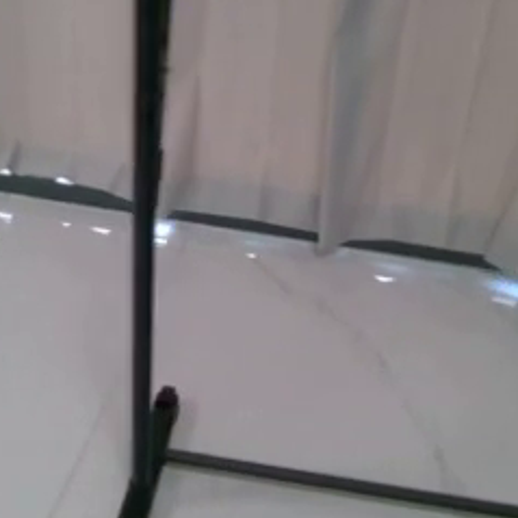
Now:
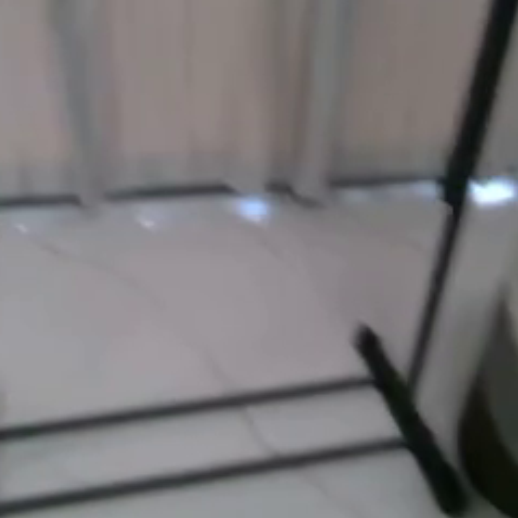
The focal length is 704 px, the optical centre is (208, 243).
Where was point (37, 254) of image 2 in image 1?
[261, 284]
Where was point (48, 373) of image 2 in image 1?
[246, 409]
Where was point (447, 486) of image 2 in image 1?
out of view
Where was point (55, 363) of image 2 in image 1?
[256, 399]
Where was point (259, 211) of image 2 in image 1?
[516, 295]
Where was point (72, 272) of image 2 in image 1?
[294, 309]
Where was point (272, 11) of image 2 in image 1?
out of view
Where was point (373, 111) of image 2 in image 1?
out of view
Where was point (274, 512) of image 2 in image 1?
out of view
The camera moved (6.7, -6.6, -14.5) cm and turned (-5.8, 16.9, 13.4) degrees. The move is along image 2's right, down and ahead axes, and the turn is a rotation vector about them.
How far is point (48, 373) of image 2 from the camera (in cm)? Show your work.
Match in image 1: (246, 409)
Lens distortion: small
Corrected for the turn = (246, 409) rotated by (5.8, -16.9, -13.4) degrees = (68, 349)
Disparity in y = 349 - 373 = -24 px
Pixels from centre = 349 - 243 = 106 px
Depth = (focal length · move down - pixels from centre · move ahead) / disparity = (704 · (-6.6) - 106 · (-14.5)) / (-24) = (-4646.4 - (-1537)) / (-24) = -3109.4 / (-24) = 129.6 cm
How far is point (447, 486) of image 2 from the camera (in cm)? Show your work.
Match in image 1: out of view, so can't triangulate
Depth ≈ 106.7 cm
